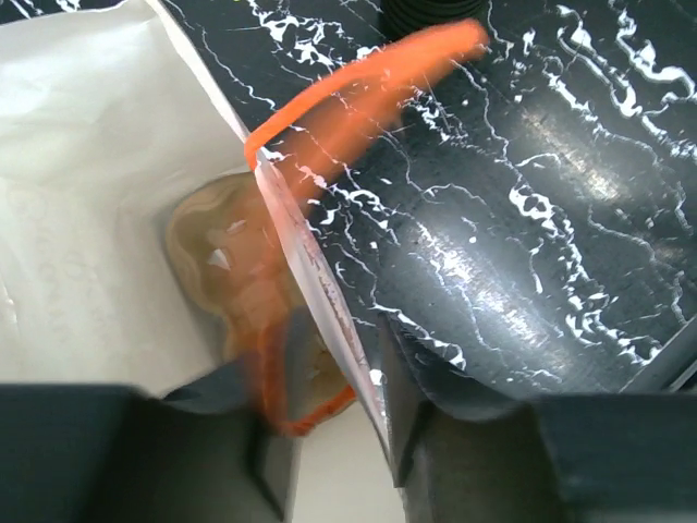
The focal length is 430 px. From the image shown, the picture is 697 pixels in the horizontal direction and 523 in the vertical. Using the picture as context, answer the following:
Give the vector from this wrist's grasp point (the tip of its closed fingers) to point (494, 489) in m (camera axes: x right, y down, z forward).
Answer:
(0.017, 0.004, -0.105)

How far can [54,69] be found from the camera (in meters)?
0.14

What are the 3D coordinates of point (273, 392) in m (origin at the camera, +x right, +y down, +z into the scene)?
(-0.014, 0.023, 0.078)

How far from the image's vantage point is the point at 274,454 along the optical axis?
7.2cm

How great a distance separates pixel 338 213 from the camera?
1.283ft

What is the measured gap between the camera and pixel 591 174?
38.7 cm

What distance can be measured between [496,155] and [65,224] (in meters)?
0.34

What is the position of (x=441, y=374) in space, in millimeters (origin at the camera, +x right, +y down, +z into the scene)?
(19, 23, 89)

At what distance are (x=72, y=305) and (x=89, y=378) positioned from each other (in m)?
0.04

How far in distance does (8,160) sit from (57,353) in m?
0.09

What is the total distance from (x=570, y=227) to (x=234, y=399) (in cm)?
39.1

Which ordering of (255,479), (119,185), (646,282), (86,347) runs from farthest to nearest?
(646,282) > (119,185) > (86,347) > (255,479)

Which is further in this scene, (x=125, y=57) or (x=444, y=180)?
(x=444, y=180)

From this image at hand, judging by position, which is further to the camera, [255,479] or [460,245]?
[460,245]

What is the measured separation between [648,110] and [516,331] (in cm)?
23.7

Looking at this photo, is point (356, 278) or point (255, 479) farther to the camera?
point (356, 278)

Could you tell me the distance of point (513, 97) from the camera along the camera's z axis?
388 millimetres

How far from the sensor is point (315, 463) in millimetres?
392

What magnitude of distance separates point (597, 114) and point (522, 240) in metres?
0.14

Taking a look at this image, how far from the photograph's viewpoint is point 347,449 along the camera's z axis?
1.286 ft

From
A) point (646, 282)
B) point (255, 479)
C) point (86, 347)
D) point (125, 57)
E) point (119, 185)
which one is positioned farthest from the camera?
point (646, 282)

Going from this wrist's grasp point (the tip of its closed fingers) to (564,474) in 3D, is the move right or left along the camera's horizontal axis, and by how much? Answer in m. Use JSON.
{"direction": "right", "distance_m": 0.018}

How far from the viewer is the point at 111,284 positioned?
25.8cm

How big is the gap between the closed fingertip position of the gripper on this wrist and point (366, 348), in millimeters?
249

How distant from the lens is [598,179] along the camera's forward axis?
387 millimetres

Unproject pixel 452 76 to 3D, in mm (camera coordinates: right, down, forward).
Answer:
(94, -174, 389)

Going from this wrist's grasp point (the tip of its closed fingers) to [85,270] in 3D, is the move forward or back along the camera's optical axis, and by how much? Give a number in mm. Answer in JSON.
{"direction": "forward", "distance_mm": 87}
